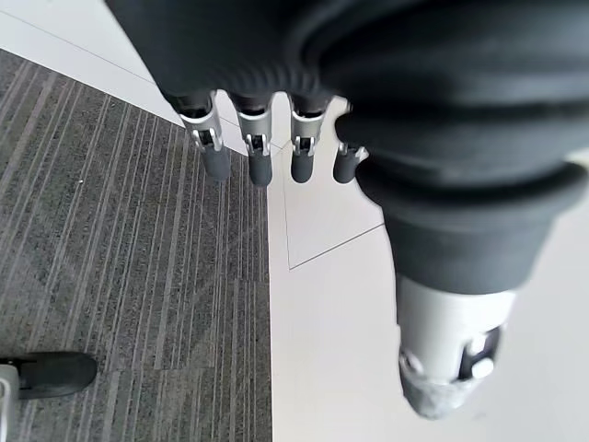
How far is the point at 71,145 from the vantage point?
0.611 metres

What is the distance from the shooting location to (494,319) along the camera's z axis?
0.060 metres

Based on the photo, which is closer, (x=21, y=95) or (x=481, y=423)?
(x=481, y=423)

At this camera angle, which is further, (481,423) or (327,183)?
(327,183)

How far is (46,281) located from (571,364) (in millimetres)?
755

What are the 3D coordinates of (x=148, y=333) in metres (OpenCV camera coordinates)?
(-0.296, 0.190, 0.562)

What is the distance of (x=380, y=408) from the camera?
45.7 centimetres

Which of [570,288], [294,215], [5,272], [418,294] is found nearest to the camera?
[418,294]

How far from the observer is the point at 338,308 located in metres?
0.586

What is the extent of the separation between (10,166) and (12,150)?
0.036 metres

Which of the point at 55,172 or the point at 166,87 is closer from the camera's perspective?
the point at 166,87

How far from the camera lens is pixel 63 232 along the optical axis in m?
0.541

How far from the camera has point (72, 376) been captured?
465 mm

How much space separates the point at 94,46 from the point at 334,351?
0.823 metres

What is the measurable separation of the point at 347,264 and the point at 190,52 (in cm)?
55.2

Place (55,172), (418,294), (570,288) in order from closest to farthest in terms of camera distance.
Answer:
(418,294) < (570,288) < (55,172)

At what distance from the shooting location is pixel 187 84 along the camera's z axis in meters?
0.076

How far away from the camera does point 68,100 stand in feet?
2.114

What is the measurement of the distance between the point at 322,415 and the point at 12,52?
99.8 cm

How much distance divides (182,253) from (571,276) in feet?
2.208

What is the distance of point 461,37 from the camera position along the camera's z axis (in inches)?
1.54

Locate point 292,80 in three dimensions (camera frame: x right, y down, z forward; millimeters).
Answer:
(-2, -36, 65)

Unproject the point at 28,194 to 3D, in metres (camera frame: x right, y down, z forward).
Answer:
(-0.503, -0.078, 0.529)
